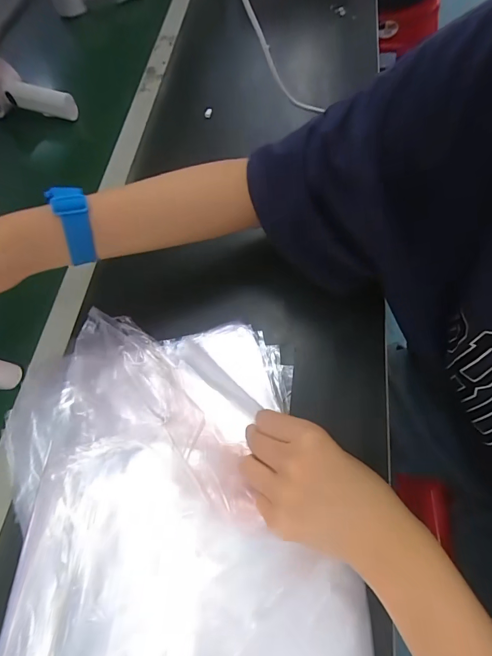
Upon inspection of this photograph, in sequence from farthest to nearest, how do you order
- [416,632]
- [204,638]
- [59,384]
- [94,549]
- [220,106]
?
[220,106] > [59,384] > [94,549] > [204,638] > [416,632]

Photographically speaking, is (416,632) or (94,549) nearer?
(416,632)

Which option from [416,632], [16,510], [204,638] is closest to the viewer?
[416,632]

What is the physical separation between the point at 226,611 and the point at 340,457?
12.5 centimetres

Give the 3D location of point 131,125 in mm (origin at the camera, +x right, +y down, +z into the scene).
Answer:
(-165, -293, 539)

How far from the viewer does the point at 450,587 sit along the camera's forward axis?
198 millimetres

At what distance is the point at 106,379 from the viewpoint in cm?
33.8

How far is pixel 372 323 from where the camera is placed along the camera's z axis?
1.116ft

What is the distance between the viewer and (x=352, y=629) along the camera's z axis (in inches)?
9.43

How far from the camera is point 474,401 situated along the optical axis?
303 mm

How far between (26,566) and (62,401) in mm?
127

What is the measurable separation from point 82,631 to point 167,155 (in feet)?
1.959

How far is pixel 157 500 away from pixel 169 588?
0.182 ft

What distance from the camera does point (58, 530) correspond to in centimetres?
26.7

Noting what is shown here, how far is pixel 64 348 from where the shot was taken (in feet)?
1.162

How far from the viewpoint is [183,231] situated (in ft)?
1.054

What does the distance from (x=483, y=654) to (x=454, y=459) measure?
241 mm

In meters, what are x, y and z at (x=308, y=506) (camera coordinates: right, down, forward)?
(0.038, 0.108, 0.218)

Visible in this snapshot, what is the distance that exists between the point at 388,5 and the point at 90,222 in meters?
1.066

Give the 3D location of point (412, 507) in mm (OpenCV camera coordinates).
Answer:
(208, 224, 444)

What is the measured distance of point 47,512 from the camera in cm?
27.4

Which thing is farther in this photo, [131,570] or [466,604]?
[131,570]
